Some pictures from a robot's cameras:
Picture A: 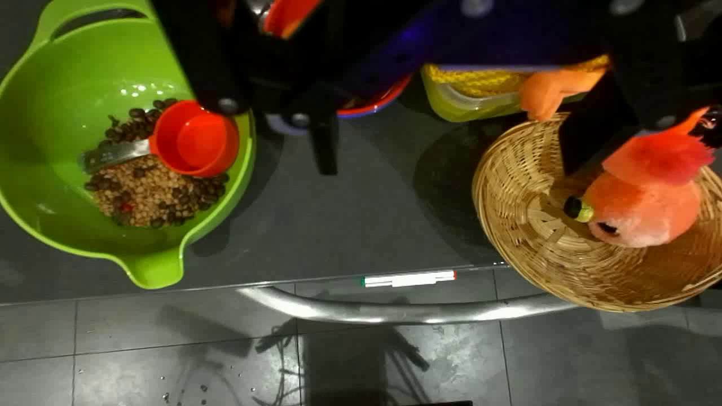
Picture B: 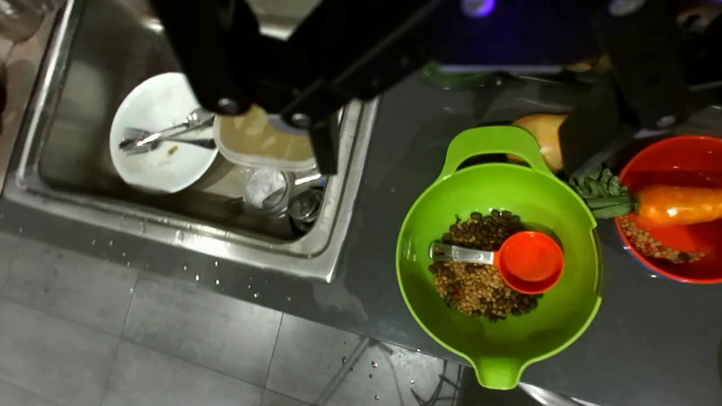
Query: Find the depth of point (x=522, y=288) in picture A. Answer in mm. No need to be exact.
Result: 1326
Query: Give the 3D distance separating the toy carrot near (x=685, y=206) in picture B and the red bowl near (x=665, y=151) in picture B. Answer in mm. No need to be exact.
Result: 62
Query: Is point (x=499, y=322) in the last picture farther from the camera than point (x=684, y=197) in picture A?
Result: Yes
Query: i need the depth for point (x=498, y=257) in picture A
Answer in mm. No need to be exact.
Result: 498
